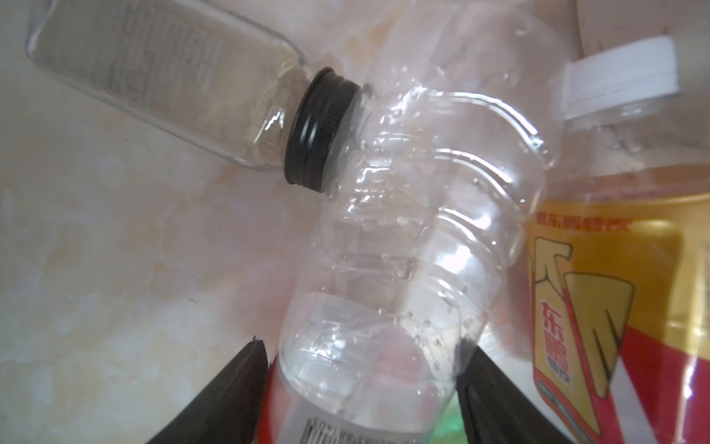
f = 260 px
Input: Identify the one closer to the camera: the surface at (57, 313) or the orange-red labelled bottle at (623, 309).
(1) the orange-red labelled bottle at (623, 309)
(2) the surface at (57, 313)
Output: (1)
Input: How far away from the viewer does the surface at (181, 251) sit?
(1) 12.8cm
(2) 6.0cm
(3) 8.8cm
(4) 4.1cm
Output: (1)
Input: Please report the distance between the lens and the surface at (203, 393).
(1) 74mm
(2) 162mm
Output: (1)
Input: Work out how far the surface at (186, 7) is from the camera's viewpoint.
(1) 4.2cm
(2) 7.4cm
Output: (2)
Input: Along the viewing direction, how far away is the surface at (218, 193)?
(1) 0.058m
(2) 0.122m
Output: (2)
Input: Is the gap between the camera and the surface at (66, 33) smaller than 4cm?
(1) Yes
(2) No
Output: (2)
